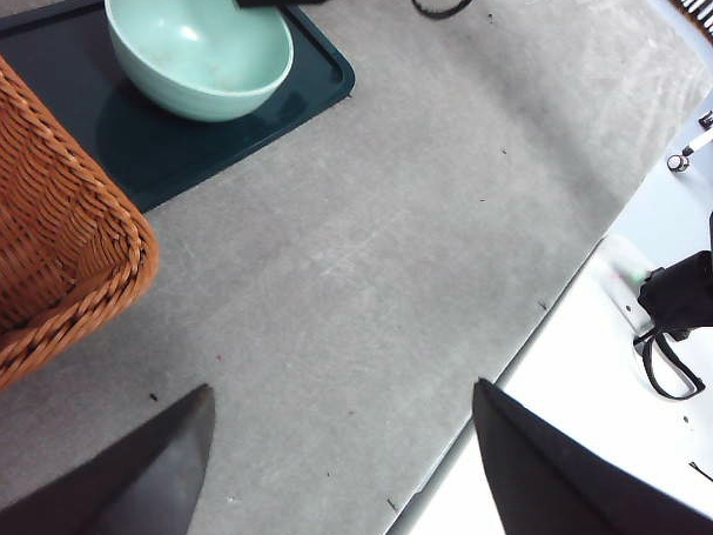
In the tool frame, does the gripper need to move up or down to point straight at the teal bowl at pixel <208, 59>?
Up.
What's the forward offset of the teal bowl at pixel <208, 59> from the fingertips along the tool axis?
33.6 cm.
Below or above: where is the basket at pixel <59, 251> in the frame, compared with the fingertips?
Above.
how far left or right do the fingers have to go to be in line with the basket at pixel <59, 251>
Left by 16.1 cm.
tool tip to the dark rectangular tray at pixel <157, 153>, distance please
29.6 cm.
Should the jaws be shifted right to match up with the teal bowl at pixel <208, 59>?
Nope.
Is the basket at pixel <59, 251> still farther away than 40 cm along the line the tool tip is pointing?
Nope.
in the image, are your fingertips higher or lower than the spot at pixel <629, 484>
Higher.
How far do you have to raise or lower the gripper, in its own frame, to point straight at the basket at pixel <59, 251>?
Down by 2.5 cm.
